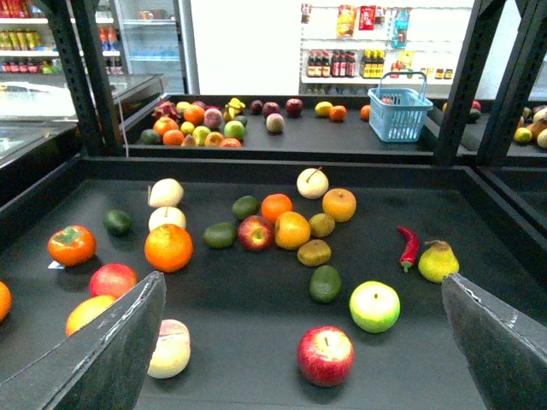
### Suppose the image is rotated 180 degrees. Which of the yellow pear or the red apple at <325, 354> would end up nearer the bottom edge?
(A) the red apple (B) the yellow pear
(B) the yellow pear

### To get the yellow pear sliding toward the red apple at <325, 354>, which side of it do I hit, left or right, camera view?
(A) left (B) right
(B) right

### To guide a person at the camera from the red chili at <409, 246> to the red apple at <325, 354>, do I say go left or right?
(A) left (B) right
(A) left

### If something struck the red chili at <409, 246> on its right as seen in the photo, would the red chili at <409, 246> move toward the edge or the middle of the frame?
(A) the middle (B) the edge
(A) the middle

